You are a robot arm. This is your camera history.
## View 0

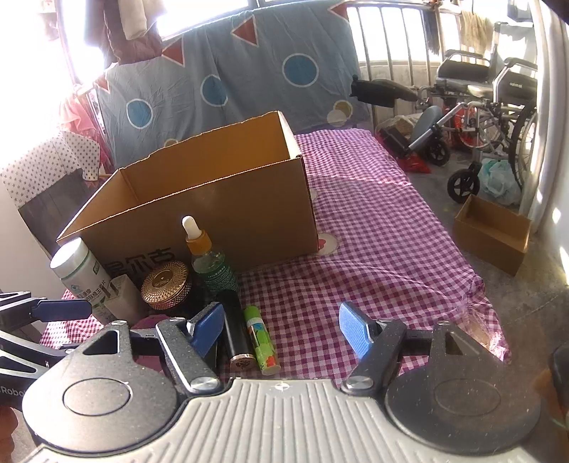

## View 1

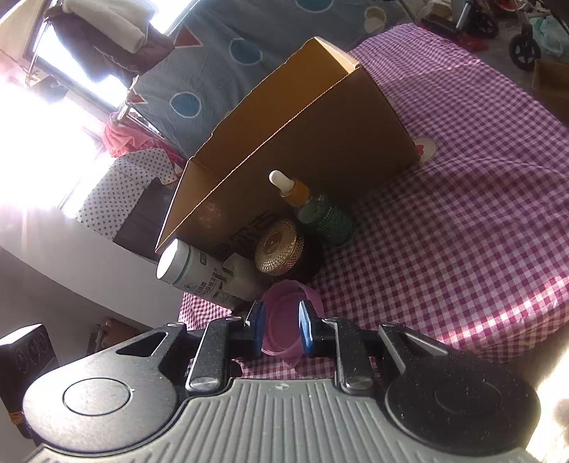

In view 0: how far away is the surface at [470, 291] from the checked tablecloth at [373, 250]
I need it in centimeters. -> 10.8
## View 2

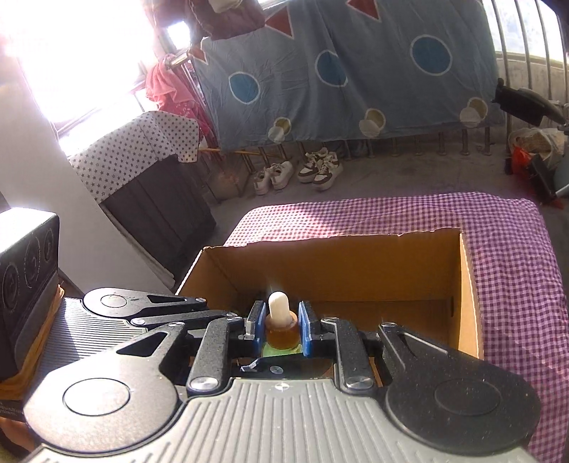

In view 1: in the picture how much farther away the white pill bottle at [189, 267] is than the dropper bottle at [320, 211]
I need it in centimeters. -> 5.4
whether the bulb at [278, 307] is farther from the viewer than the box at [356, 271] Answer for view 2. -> nope
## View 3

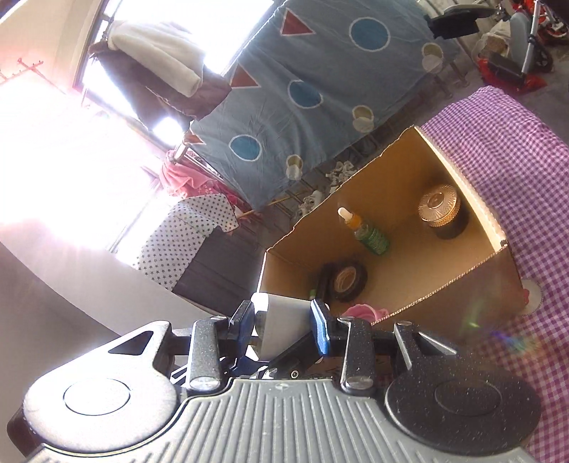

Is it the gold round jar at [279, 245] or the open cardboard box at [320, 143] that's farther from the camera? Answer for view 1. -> gold round jar
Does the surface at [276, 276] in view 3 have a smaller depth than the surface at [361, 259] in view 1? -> nope
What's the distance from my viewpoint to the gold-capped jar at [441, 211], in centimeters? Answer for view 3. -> 25.3
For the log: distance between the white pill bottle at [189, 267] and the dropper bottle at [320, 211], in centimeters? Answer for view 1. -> 14.8
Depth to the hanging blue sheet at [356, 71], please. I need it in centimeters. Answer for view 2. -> 105.7
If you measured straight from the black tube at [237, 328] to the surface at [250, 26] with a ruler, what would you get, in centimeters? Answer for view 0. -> 154.7
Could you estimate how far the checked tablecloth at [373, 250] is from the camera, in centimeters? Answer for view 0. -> 26.1
